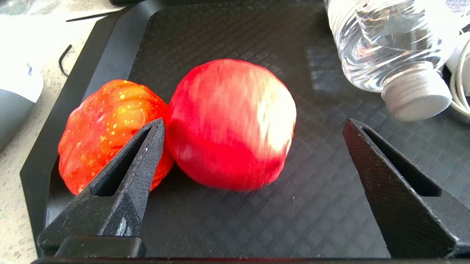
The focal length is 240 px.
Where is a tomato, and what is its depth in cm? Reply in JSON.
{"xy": [106, 128], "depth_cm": 14.3}
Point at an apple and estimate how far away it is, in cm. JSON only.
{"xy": [231, 124], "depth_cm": 12.5}
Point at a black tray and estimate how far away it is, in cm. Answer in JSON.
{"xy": [220, 29], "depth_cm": 27.6}
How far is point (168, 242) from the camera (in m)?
0.17
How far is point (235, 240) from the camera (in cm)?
16.7
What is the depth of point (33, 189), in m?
0.17
